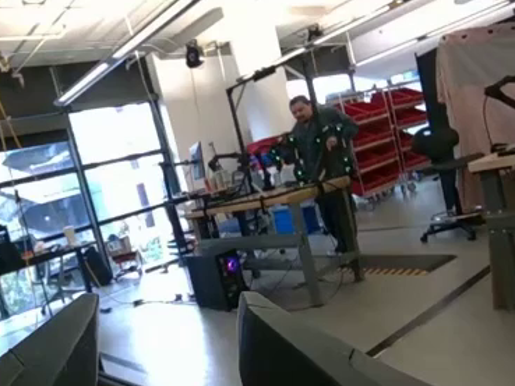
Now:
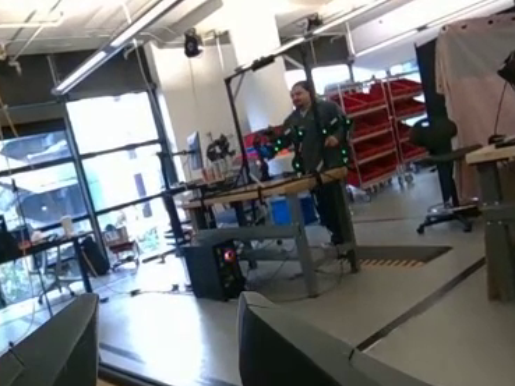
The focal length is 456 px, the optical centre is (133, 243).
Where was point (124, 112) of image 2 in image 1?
[126, 122]
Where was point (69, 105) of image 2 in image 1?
[71, 116]
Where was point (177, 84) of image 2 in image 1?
[179, 94]
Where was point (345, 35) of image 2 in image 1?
[345, 45]
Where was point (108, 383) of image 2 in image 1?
out of view
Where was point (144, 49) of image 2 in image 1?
[146, 60]
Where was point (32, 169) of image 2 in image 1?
[35, 179]
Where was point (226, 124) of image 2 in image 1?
[228, 134]
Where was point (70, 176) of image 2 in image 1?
[73, 186]
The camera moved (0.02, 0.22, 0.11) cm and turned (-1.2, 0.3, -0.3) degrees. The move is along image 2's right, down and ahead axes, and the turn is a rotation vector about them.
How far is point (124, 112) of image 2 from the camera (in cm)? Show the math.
Same point in image 1: (126, 122)
Lens distortion: small
Without the rotation = (126, 122) rotated by (1.2, -0.3, 0.3) degrees = (124, 112)
Disparity in x = 124 − 124 = 0 px, too small to triangulate
Estimated depth ≈ 521.6 cm
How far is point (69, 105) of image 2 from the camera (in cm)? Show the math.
Same point in image 1: (71, 116)
Lens distortion: small
Without the rotation = (71, 116) rotated by (1.2, -0.3, 0.3) degrees = (69, 105)
Disparity in x = 69 − 69 = 0 px, too small to triangulate
Estimated depth ≈ 505.2 cm
